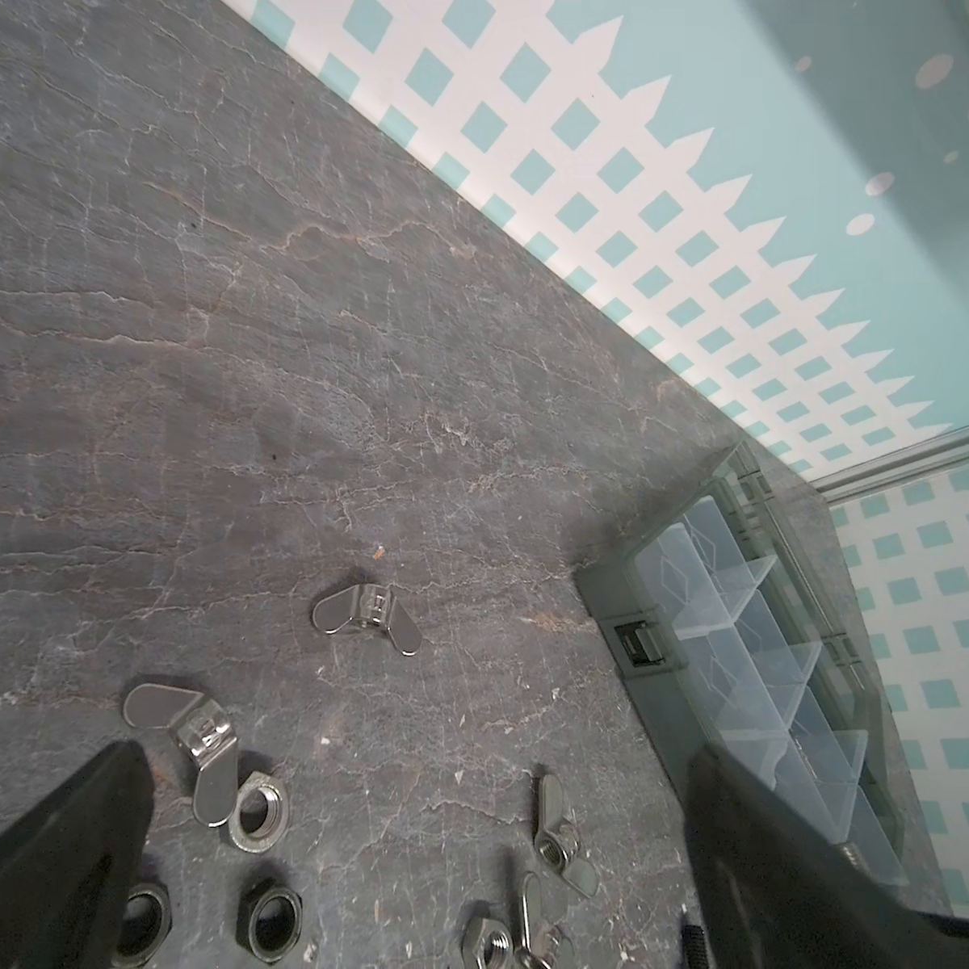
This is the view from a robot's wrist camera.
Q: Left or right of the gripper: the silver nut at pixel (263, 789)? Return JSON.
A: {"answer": "left"}
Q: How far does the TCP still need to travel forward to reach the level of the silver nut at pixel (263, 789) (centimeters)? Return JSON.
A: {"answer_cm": 7.8}
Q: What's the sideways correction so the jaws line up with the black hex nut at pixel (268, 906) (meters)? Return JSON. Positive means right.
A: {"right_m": -0.052}
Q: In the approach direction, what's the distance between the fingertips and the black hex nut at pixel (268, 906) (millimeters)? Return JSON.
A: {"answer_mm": 51}
